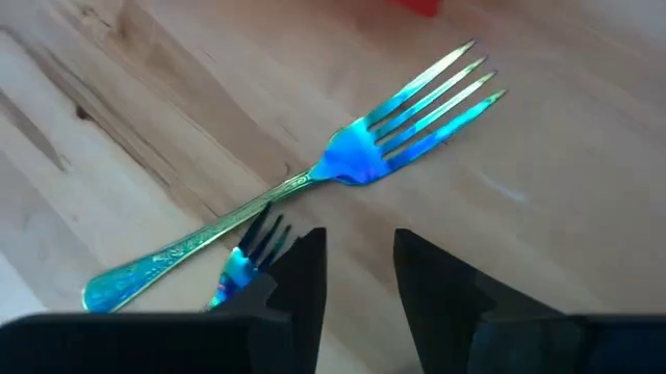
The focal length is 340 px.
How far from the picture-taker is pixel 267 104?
144 mm

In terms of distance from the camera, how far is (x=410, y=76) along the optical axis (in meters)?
0.126

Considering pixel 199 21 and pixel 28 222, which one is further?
pixel 28 222

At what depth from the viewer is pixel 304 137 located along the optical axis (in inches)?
5.44

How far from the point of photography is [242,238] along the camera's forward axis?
0.139 metres

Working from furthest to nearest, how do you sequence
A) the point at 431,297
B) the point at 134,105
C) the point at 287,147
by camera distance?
the point at 134,105, the point at 287,147, the point at 431,297

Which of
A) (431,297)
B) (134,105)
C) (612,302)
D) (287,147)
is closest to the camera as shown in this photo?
(431,297)

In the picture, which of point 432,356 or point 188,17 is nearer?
point 432,356

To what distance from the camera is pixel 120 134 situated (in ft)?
0.548

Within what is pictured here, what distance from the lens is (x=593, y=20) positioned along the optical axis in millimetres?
107

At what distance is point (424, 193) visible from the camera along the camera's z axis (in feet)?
0.391

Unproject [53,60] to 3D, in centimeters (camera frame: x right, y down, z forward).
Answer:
(-15.2, -6.8, 18.3)

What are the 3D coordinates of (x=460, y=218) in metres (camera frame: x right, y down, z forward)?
(0.044, 0.011, 0.116)

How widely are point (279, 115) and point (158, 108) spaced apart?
0.064 meters

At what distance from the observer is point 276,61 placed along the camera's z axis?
144mm

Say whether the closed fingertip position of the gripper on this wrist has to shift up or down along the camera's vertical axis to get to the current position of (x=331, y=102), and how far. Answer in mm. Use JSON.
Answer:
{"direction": "up", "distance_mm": 52}

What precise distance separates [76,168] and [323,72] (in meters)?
0.140

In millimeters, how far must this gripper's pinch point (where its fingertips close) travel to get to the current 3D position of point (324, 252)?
21

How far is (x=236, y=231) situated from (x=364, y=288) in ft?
0.191

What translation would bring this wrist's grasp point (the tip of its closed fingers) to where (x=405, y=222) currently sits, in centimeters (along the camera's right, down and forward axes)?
(1.6, -0.5, 1.2)

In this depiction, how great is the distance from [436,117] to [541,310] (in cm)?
7.4

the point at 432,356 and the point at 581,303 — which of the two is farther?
the point at 581,303

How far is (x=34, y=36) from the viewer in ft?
0.617

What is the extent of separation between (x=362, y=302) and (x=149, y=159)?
0.118 metres

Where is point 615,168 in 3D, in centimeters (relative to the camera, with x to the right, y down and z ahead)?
(8.7, -0.5, 10.3)

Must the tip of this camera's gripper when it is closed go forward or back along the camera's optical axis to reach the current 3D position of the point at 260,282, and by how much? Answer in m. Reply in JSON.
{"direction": "back", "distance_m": 0.040}

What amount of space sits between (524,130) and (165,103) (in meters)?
0.151
